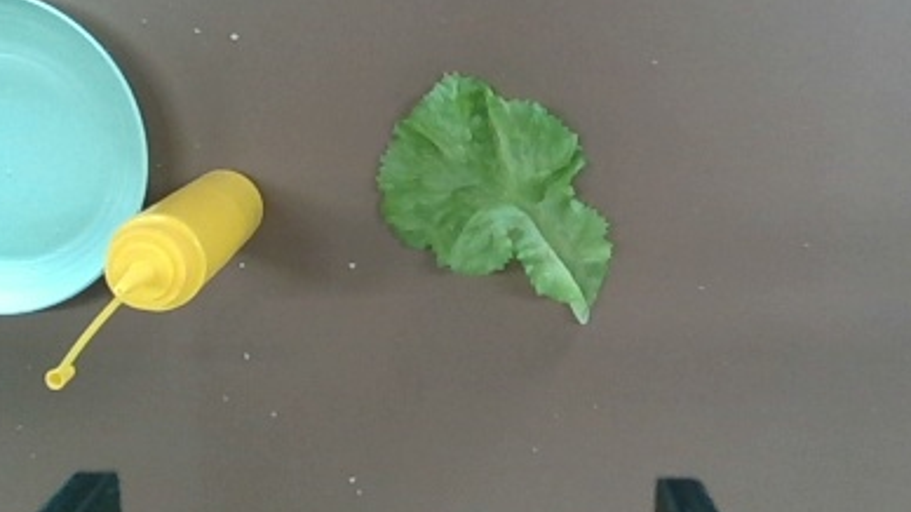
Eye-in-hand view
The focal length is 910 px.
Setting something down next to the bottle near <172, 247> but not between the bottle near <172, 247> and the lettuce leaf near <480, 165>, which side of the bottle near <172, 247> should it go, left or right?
left

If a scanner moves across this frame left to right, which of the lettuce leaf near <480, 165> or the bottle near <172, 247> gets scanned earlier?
the bottle

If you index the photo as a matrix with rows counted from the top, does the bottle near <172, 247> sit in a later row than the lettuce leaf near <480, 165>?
yes

